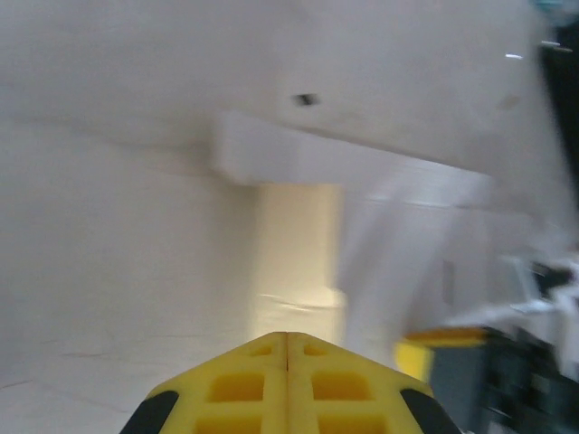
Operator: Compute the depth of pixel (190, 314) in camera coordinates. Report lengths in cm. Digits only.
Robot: 19.9
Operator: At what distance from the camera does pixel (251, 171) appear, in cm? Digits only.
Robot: 22.2
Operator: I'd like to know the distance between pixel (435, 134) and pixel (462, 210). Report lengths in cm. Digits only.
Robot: 8.2
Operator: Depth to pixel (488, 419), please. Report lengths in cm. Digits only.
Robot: 22.3
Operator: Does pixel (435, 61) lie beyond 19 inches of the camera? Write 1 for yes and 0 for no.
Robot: 0
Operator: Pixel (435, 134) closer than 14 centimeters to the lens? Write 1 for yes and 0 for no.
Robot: 0
